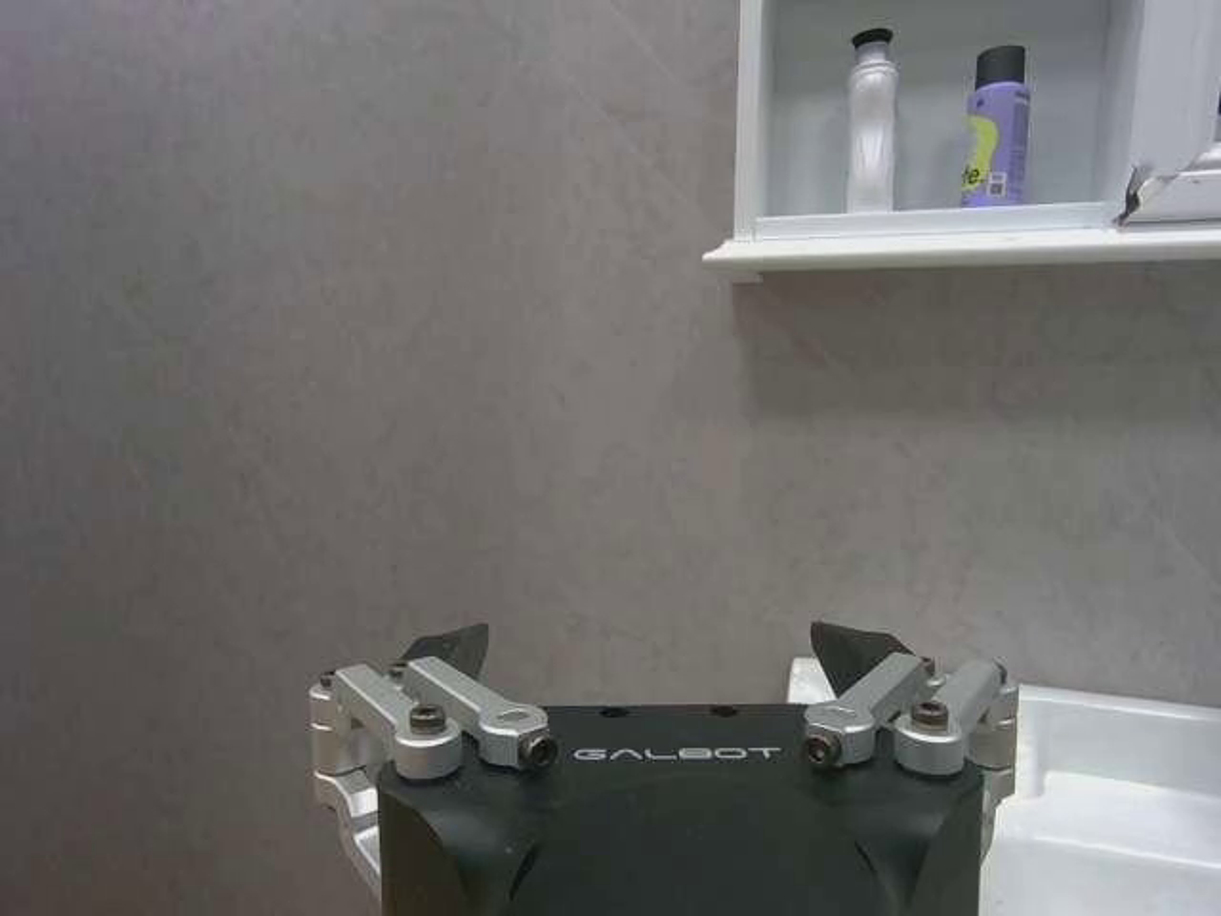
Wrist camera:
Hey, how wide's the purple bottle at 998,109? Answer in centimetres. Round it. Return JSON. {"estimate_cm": 4}
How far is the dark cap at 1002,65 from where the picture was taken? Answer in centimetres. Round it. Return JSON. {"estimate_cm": 56}
